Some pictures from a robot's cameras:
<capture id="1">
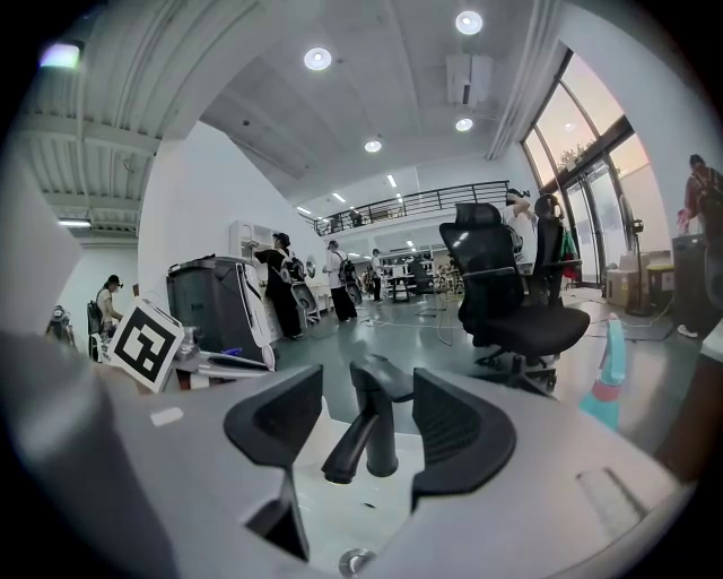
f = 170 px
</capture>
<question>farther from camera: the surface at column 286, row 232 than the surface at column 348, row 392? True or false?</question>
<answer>true</answer>
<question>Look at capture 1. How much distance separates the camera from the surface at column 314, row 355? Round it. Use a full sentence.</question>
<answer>The surface at column 314, row 355 is at a depth of 6 feet.</answer>
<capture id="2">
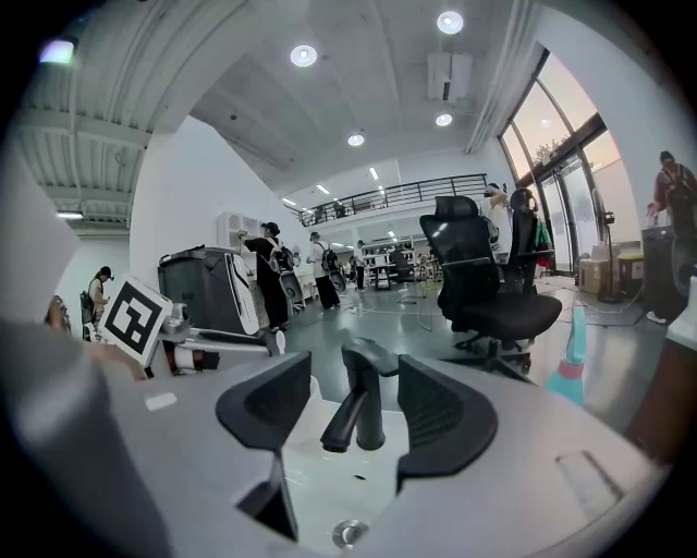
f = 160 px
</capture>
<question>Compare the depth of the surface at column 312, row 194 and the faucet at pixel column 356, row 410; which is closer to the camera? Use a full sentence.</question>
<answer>Of the surface at column 312, row 194 and the faucet at pixel column 356, row 410, the camera is closer to the faucet at pixel column 356, row 410.</answer>
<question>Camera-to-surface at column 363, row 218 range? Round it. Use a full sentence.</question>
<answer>From the lens, the surface at column 363, row 218 is about 19 feet away.</answer>
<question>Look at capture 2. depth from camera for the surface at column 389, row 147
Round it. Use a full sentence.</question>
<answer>The surface at column 389, row 147 sits 16 feet from the camera.</answer>
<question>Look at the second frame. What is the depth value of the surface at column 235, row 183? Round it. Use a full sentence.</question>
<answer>Along the camera's viewing axis, the surface at column 235, row 183 is 8 feet out.</answer>
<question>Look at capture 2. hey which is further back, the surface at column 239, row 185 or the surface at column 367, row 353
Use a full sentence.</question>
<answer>Between the surface at column 239, row 185 and the surface at column 367, row 353, the more distant from the lens is the surface at column 239, row 185.</answer>
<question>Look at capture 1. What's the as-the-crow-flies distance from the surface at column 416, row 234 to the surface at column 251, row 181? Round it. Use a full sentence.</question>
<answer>Measured in 3D, the distance from the surface at column 416, row 234 to the surface at column 251, row 181 is 17 feet.</answer>
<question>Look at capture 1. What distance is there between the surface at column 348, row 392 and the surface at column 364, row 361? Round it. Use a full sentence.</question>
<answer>Taking depth into account, the surface at column 348, row 392 and the surface at column 364, row 361 are 4 feet apart.</answer>
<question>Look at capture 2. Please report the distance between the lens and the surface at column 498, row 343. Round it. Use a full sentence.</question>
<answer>The surface at column 498, row 343 is at a depth of 2 feet.</answer>
